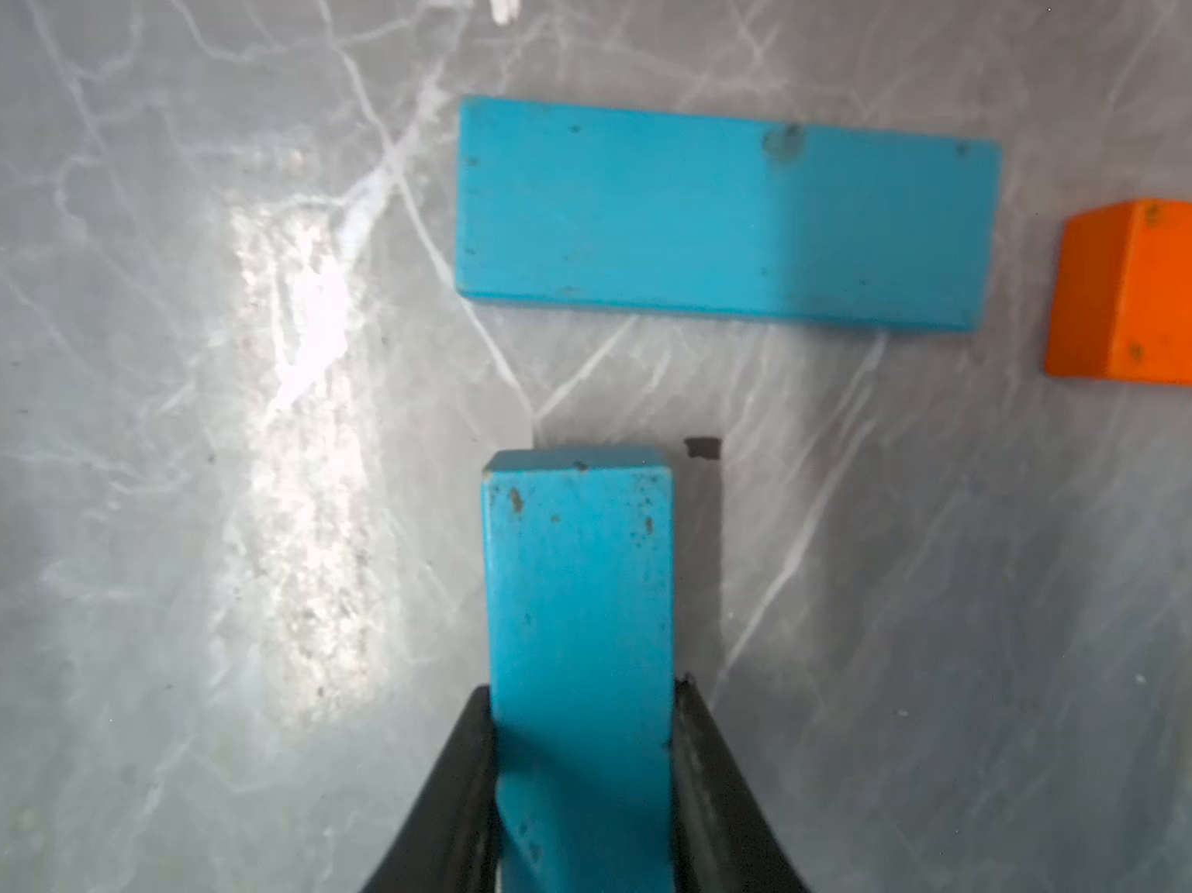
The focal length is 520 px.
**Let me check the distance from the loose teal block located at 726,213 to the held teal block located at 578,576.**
around 5.9 cm

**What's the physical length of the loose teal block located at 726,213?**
around 8.8 cm

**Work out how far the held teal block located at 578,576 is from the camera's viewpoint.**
around 8.0 cm

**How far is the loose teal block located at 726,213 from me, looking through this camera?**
around 8.5 cm

